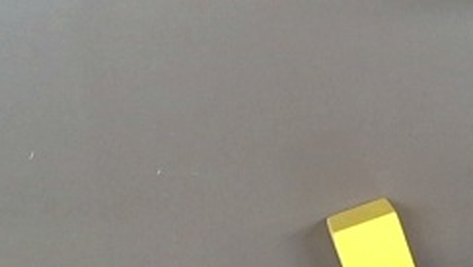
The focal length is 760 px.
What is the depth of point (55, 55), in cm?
56.6
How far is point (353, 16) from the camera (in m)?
0.56
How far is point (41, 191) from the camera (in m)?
0.58
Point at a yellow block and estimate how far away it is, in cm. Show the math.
Location: (372, 248)
Endpoints: (337, 258), (404, 233)
Span in pixels = sqrt((404 - 337)^2 + (258 - 233)^2) = 72 px
True span: about 5.2 cm
Distance from the camera = focal length * true span / span in pixels = 760 * 5.2 / 72 = 54.9 cm
